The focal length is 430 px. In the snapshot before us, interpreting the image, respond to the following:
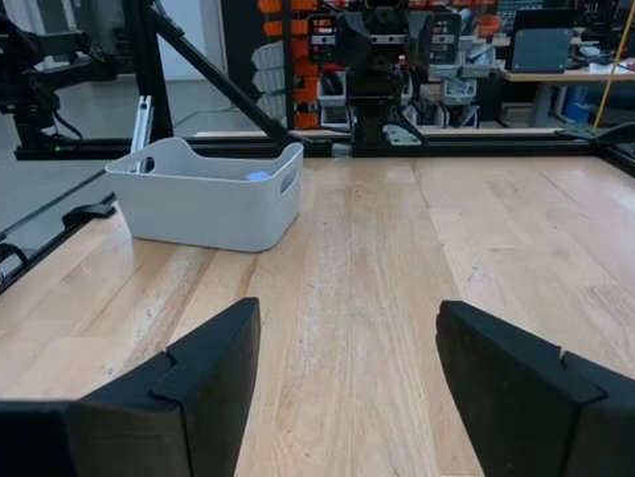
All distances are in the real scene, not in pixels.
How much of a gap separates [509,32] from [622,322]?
9.494ft

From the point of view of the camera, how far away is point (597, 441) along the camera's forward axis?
55mm

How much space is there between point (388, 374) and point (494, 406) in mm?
228

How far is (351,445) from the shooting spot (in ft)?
0.812

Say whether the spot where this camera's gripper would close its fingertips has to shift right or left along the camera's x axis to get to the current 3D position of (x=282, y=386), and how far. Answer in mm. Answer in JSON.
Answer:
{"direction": "left", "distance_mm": 31}

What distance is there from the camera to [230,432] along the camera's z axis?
0.080 m

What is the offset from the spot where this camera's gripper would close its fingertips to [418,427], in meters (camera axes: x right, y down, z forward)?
(0.054, 0.094, 0.149)

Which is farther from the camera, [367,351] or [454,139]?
[454,139]

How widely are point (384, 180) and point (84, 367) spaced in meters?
0.482

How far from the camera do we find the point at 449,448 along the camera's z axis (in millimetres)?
246

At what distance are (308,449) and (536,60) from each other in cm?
282.4

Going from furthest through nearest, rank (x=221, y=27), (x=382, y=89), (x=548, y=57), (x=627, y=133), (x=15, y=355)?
1. (x=221, y=27)
2. (x=548, y=57)
3. (x=627, y=133)
4. (x=382, y=89)
5. (x=15, y=355)

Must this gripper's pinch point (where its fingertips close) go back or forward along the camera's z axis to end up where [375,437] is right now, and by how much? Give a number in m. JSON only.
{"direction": "forward", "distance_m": 0.143}

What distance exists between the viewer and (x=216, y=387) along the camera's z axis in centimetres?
7.1

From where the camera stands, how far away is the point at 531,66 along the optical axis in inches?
99.27

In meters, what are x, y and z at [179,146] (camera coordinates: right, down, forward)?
(-0.186, -0.123, 0.571)

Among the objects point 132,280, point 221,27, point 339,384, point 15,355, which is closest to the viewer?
point 339,384

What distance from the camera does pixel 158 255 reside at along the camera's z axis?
455 millimetres

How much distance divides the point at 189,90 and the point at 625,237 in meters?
3.679

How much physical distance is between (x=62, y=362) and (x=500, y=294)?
0.360m

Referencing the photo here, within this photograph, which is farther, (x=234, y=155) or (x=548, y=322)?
(x=234, y=155)

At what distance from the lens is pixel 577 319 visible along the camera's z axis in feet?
1.141

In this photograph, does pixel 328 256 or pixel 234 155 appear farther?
pixel 234 155

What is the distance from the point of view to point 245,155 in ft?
2.620

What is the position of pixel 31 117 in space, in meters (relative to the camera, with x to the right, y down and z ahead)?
(-0.544, -0.230, 0.793)

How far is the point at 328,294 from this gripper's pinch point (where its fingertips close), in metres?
0.277

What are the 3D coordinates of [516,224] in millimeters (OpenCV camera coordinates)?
(234, -16, 509)
